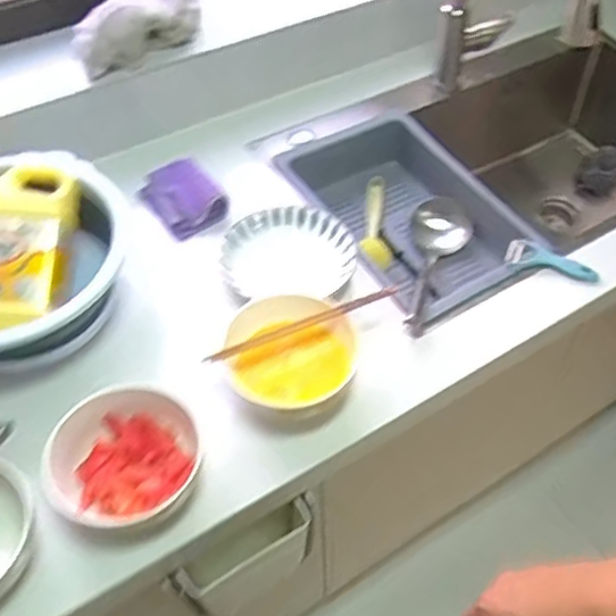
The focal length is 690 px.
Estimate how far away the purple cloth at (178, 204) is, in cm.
97.2
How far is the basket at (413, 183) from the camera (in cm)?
105.6
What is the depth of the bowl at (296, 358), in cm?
78.9
